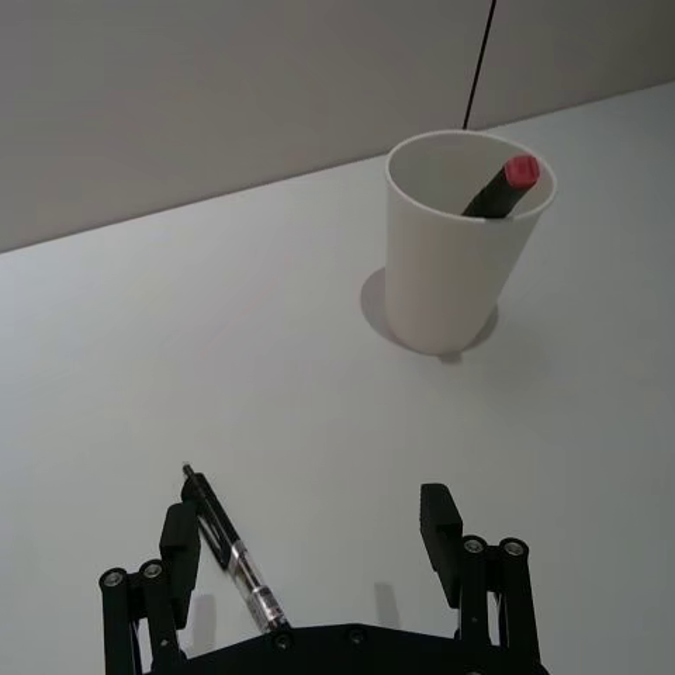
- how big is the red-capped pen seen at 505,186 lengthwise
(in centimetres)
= 3.7
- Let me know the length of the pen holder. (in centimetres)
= 12.2
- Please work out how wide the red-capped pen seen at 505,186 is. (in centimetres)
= 1.5
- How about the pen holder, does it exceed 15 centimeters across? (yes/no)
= No
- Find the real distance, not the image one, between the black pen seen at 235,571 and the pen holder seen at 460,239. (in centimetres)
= 18.9
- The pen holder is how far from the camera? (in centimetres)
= 26.6
